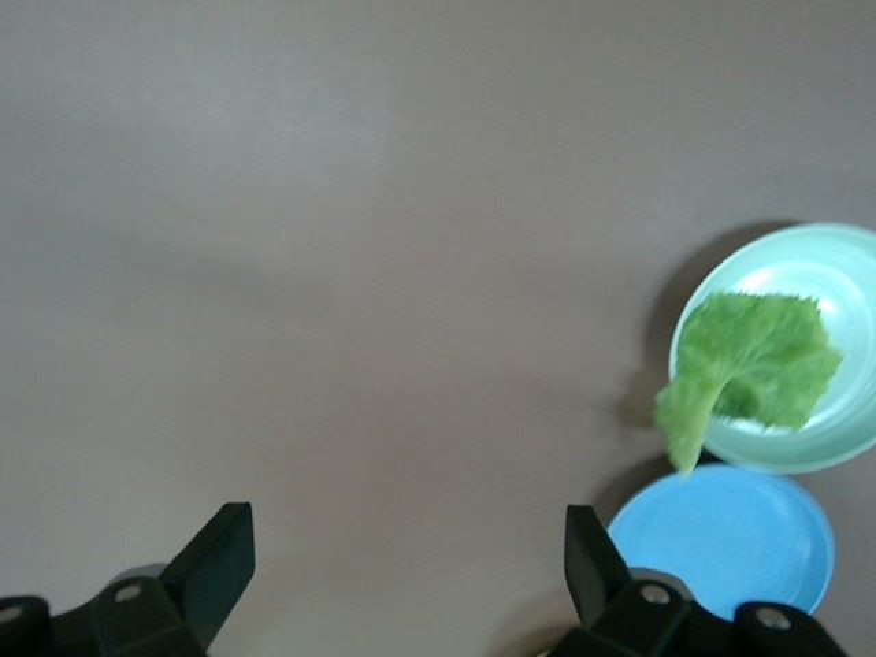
| TCP to the green plate at column 849, row 268 along tool axis | 25 centimeters |
| the green plate at column 849, row 268 vert. offset from the gripper axis, wrist cam | Up by 9 centimeters |
| the green plate at column 849, row 268 horizontal side vs hand | Right |
| distance, fingertips to the blue plate at column 727, row 541 | 42 centimeters |
